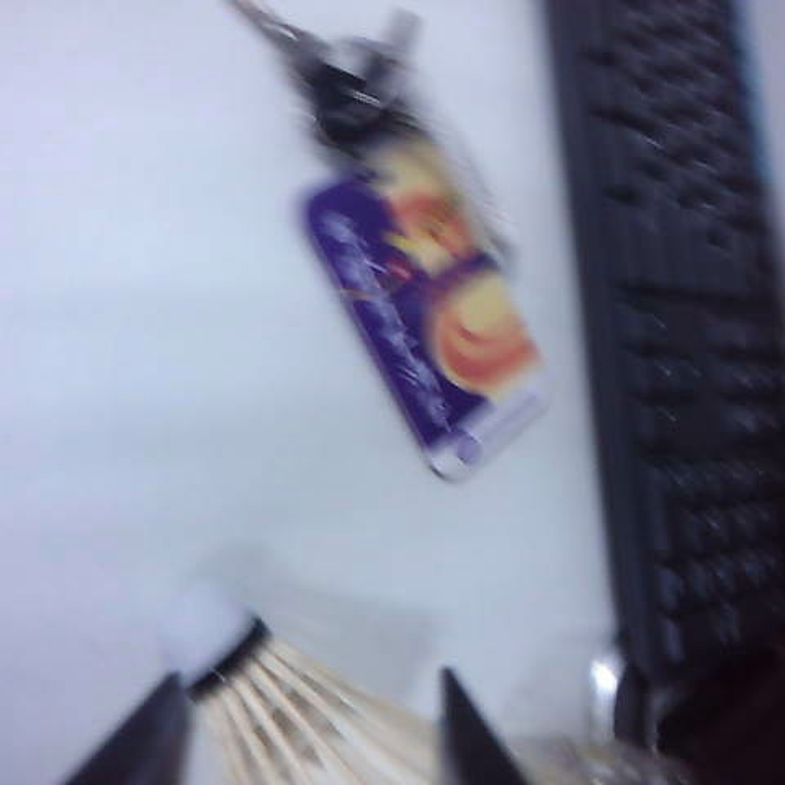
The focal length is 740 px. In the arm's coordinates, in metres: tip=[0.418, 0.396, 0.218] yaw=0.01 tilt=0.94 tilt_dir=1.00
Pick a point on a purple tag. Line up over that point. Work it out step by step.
Purple tag: at (419, 336)
Spot straight below the gripper: (67, 598)
Error right in the image ≈ 0.106 m
Error up in the image ≈ 0.087 m
Image right, in the arm's axes = (cos(yaw), sin(yaw)) = (cos(0.01), sin(0.01)) = (1.000, 0.010)
Image up, in the arm's axes = (-sin(yaw), cos(yaw)) = (-0.010, 1.000)
Move = error right × image right + error up × image up = 0.106 × (1.000, 0.010) + 0.087 × (-0.010, 1.000) = (0.105, 0.088) m
Goal = tip + move = (0.418, 0.396) + (0.105, 0.088) = (0.523, 0.484) m
Distance to move = √(0.105² + 0.088²) = 0.137 m
Lined up before the move (within 0.02 m)? 0.137 ≥ 0.02, so no
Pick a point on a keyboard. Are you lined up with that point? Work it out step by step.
Keyboard: at (690, 329)
Spot straight below the gripper: (67, 598)
Error right in the image ≈ 0.228 m
Error up in the image ≈ 0.106 m
Image right, in the arm's axes = (cos(yaw), sin(yaw)) = (cos(0.01), sin(0.01)) = (1.000, 0.010)
Image up, in the arm's axes = (-sin(yaw), cos(yaw)) = (-0.010, 1.000)
Move = error right × image right + error up × image up = 0.228 × (1.000, 0.010) + 0.106 × (-0.010, 1.000) = (0.227, 0.108) m
Goal = tip + move = (0.418, 0.396) + (0.227, 0.108) = (0.645, 0.504) m
Distance to move = √(0.227² + 0.108²) = 0.251 m
Lined up (within 0.02 m)? 0.251 ≥ 0.02, so no
